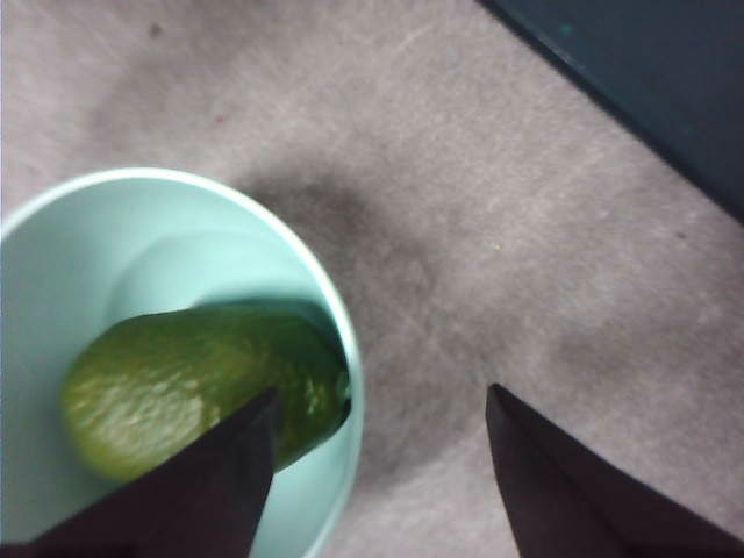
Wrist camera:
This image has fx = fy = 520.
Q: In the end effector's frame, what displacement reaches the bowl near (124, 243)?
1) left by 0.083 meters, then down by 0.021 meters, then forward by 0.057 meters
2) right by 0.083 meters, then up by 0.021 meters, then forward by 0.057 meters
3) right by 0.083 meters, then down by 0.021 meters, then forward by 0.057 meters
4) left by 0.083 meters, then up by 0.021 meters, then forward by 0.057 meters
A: 4
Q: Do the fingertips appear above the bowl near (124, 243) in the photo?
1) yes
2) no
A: 2
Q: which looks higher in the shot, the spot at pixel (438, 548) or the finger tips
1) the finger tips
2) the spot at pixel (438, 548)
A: 1
